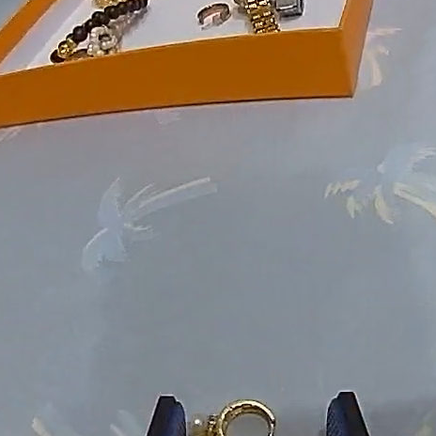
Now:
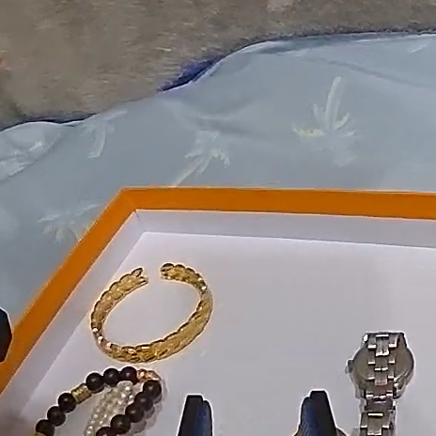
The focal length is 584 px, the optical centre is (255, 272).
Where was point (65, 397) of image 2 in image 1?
[76, 27]
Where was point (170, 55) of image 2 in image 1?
out of view
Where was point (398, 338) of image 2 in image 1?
out of view
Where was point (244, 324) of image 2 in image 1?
out of view
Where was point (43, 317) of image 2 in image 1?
out of view
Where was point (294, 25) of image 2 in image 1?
out of view
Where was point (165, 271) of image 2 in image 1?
out of view
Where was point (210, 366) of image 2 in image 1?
out of view
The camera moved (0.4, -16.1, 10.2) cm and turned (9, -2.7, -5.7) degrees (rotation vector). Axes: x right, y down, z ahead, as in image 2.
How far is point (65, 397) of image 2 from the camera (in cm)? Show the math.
In image 1: (76, 27)
Lens distortion: too large to triangulate
Depth: about 24.3 cm
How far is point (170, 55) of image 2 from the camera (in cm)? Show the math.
In image 1: out of view, so can't triangulate
Depth: about 40.1 cm
